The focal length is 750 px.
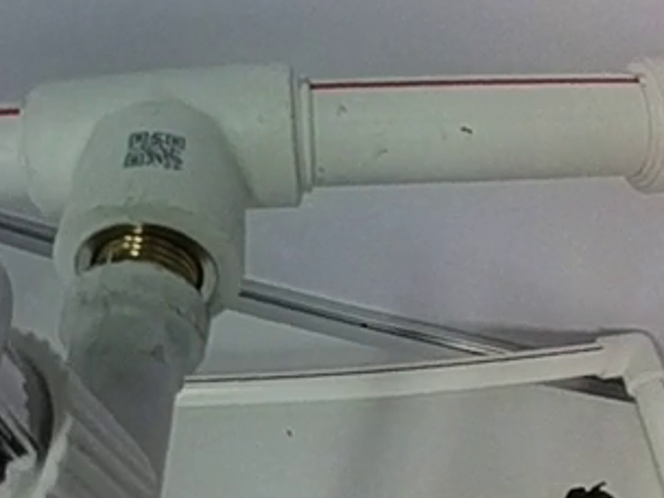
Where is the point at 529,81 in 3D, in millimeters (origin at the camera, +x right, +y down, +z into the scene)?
(49, -39, 176)

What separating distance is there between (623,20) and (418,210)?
0.725 ft

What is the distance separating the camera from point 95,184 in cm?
15.1

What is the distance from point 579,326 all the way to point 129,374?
534mm

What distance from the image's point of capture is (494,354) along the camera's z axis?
22.89 inches

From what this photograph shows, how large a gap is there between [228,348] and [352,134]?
48.1cm

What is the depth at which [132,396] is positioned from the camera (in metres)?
0.125

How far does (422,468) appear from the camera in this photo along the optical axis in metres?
0.539

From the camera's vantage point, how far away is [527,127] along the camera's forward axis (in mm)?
172

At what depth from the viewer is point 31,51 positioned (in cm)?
60.2

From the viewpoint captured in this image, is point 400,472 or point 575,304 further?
point 575,304

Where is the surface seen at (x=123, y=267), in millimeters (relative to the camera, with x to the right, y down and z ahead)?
(-40, 4, 141)

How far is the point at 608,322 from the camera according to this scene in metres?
0.590

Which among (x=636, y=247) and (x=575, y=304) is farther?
(x=575, y=304)

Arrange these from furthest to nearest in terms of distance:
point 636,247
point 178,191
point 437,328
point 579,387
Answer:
point 437,328
point 579,387
point 636,247
point 178,191

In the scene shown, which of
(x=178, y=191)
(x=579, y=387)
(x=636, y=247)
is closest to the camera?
(x=178, y=191)

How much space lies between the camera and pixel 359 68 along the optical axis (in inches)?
20.12

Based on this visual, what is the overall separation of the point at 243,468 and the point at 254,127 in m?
0.423

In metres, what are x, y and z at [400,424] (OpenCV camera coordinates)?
(0.054, 0.134, 0.566)

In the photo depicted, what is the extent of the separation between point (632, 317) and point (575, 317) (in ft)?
0.156

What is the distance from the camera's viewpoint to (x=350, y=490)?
0.527 m

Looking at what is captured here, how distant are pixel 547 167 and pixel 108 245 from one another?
0.338 feet
